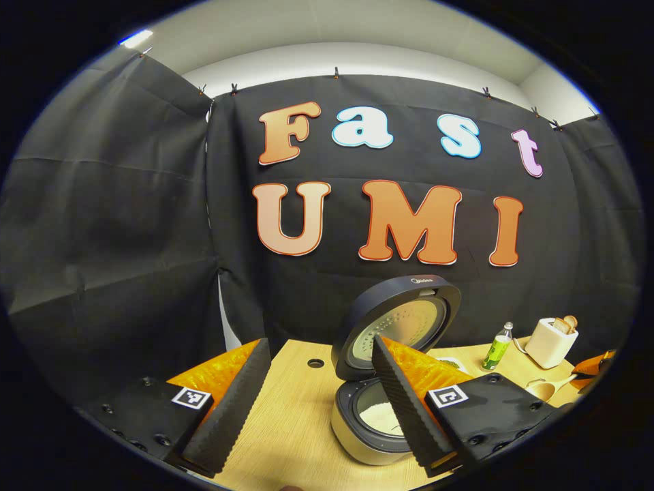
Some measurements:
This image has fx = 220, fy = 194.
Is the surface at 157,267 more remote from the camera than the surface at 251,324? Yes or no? No
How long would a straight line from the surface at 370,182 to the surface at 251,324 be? 89.6 centimetres
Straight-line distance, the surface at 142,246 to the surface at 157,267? 10.4 centimetres
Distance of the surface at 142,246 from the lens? 51.1 centimetres
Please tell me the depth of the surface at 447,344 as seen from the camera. 72.3 centimetres
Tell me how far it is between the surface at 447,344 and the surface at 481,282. 31.9 centimetres
